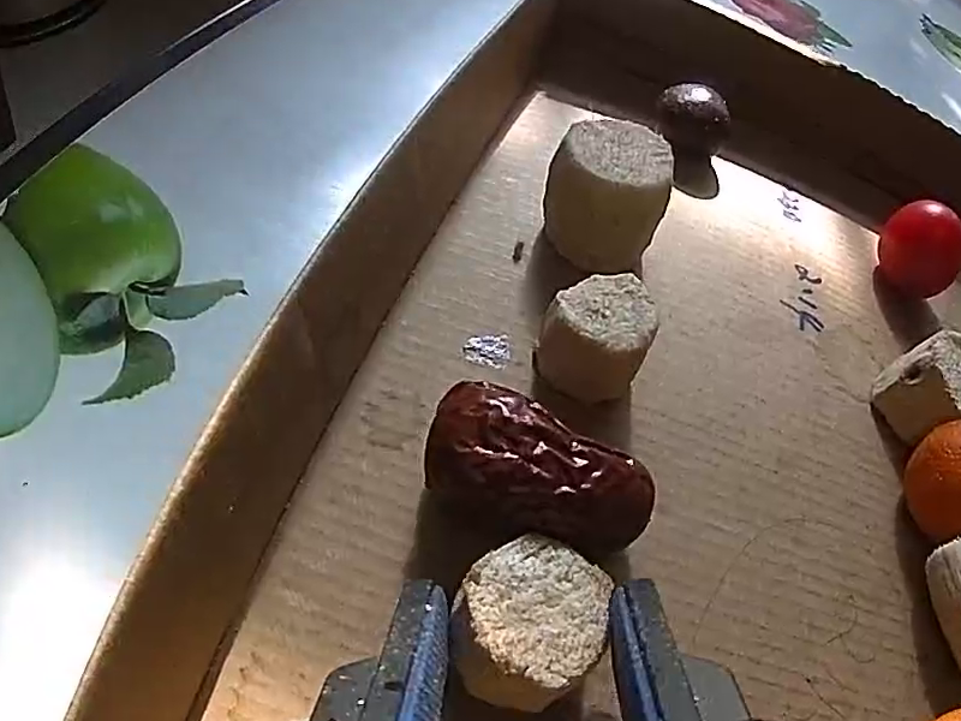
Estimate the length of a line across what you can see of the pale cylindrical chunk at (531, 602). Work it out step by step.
True span ≈ 3.0 cm
Opposite edges: (521, 711), (538, 537)
Span in the image = √((538 - 521)² + (711 - 537)²) = 175 px
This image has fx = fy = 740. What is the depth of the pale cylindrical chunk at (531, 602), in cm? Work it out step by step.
Depth = focal length × true span / span in the image = 740 × 3.0 / 175 = 12.7 cm
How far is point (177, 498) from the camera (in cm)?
9.6
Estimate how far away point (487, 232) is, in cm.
18.9
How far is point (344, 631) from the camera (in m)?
0.126
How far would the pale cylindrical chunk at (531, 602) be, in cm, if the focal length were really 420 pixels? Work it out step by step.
Depth = focal length × true span / span in the image = 420 × 3.0 / 175 = 7.2 cm
